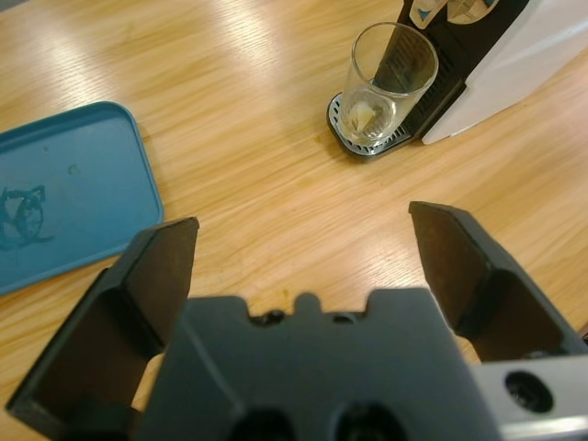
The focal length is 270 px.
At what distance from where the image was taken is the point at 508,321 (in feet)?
0.23

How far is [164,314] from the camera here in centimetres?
8.9

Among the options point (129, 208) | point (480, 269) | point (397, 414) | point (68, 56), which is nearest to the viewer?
point (397, 414)

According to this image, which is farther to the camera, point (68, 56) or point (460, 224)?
point (68, 56)

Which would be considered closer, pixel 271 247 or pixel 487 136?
pixel 271 247

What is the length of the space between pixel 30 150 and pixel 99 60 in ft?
0.43

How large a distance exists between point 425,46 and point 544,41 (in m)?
0.09

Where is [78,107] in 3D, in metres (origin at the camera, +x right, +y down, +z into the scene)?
(-0.251, -0.149, 0.304)

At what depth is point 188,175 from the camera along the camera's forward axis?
300 millimetres

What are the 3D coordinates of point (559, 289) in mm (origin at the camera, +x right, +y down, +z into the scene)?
(300, 60, 309)

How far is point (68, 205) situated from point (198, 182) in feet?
0.44

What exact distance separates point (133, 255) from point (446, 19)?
0.891 feet

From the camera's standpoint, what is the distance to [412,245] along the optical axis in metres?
0.31

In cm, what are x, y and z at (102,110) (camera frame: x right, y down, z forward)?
(-21.9, -14.2, 30.0)

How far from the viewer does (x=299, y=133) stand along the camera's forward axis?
0.32 metres

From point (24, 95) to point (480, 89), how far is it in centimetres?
48.1

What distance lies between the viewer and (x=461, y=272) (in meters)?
0.08

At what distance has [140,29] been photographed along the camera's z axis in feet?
1.09

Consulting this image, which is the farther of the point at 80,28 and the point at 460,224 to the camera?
the point at 80,28

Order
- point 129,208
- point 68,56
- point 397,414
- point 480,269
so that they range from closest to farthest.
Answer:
point 397,414, point 480,269, point 129,208, point 68,56

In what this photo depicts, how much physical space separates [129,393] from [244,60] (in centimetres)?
37.0

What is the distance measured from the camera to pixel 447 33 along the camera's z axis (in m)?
0.21

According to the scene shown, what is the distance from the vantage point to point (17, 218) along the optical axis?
0.895ft
